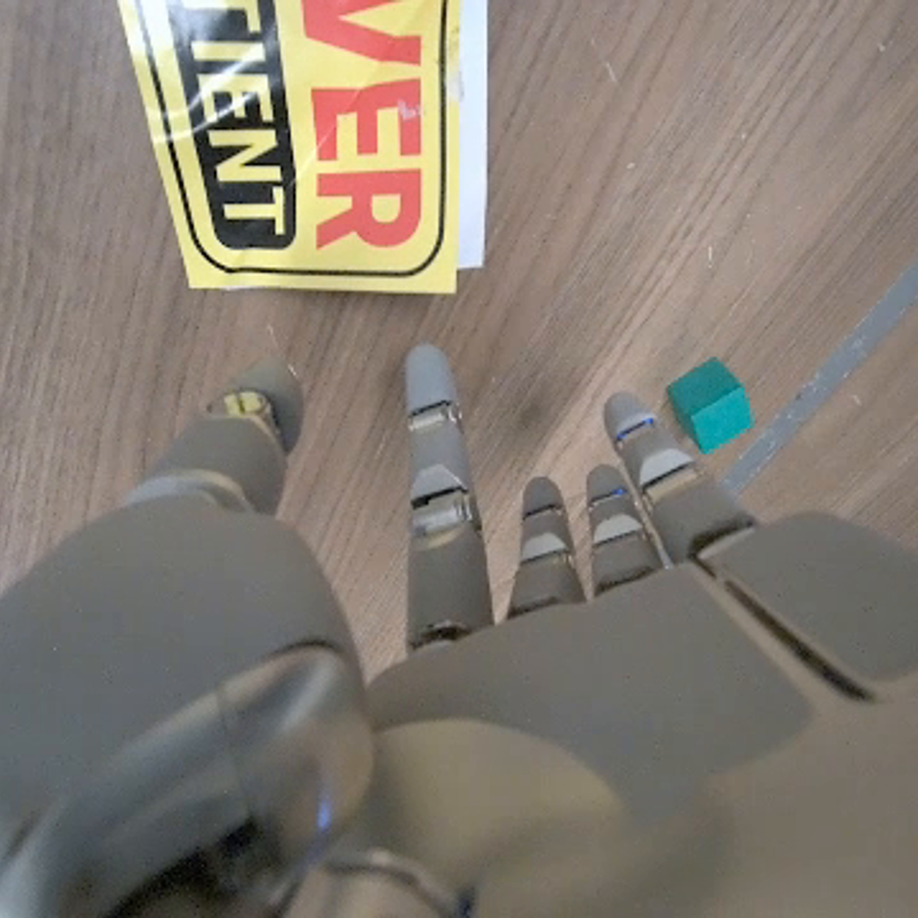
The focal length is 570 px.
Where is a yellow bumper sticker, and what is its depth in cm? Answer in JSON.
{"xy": [302, 100], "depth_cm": 18.1}
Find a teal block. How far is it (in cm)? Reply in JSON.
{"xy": [710, 396], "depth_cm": 25.7}
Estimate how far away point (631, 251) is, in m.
0.23
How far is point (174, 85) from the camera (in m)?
0.17
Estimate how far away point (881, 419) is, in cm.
31.5
